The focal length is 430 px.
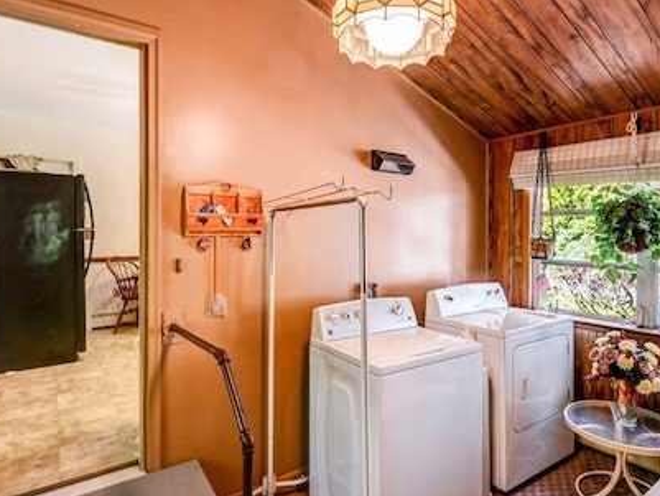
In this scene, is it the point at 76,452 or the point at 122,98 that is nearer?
the point at 76,452

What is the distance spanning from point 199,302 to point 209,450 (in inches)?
30.2

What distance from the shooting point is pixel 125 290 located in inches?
229

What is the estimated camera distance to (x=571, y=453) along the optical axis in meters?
2.67

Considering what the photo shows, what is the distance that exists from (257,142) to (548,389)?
7.27 ft

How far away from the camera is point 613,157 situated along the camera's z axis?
8.34 ft

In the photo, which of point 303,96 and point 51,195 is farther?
point 51,195

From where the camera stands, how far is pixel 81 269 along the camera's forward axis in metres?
4.62

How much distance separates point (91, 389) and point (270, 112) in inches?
111

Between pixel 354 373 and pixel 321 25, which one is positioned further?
pixel 321 25

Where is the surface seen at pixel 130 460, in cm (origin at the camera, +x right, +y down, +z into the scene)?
(-104, 113, 244)

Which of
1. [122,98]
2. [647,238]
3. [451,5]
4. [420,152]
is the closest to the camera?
[451,5]

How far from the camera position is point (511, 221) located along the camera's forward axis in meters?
3.23

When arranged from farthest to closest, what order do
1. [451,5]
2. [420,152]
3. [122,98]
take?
[122,98] > [420,152] > [451,5]

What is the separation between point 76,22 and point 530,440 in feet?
10.1

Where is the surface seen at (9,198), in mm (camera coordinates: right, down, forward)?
(-2858, -450, 4237)

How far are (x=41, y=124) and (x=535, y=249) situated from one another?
5507 millimetres

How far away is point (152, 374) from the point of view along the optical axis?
2.14 m

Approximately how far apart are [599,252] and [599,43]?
124 centimetres

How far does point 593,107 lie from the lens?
2.58 meters

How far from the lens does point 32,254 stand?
4.33m

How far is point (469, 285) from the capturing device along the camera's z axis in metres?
2.94

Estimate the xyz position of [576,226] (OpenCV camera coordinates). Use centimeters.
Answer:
(178, -15, 293)
